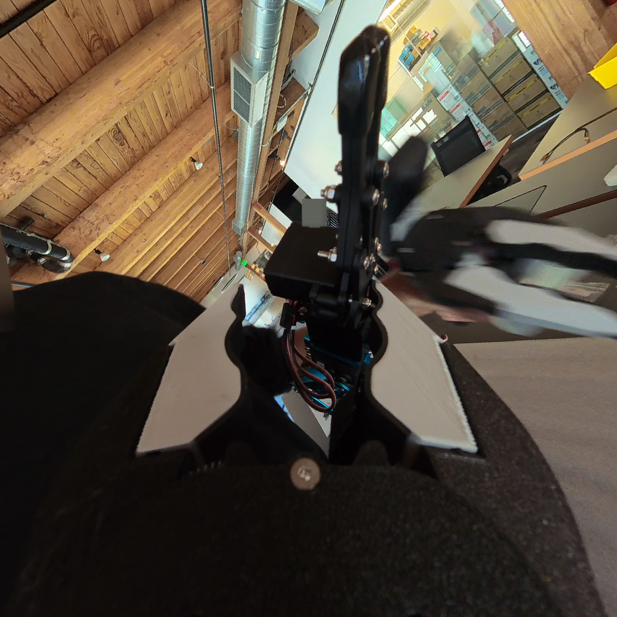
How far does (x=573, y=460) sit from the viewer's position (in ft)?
0.72

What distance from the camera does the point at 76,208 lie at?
114.08 inches

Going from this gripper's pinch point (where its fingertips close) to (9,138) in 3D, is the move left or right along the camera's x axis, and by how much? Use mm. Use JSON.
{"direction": "left", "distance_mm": 2191}

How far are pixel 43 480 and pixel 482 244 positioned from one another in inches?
13.95

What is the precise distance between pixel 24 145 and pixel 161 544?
3072 mm

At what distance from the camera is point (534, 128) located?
330.4 cm

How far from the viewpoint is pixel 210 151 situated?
4.38 meters

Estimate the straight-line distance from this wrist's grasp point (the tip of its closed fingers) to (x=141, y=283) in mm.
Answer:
295

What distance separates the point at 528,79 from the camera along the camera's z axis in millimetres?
3016

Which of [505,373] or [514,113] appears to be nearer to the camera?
[505,373]

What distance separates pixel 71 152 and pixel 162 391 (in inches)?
116.71

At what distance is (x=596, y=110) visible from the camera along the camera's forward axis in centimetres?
102.5

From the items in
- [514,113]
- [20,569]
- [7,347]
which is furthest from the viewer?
[514,113]

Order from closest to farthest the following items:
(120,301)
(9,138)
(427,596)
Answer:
(427,596)
(120,301)
(9,138)

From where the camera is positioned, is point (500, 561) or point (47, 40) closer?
point (500, 561)

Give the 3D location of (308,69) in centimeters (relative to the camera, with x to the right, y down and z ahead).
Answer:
(-0.8, -412.8, 446.6)

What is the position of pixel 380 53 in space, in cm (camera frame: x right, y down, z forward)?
(2.0, -7.0, 7.1)

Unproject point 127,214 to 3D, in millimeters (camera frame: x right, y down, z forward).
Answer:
(-2227, -1158, 3178)

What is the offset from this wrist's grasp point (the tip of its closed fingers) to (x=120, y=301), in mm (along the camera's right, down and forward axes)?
(-213, 7, 142)

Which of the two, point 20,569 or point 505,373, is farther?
point 505,373

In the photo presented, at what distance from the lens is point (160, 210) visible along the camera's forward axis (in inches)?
169.38

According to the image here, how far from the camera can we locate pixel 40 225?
2.68 m

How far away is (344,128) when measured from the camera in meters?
0.08

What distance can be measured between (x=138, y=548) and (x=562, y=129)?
1779mm

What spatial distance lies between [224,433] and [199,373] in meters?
0.02

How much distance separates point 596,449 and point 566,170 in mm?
533

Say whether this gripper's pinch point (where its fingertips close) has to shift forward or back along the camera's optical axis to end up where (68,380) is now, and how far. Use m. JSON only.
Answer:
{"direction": "forward", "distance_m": 0.047}
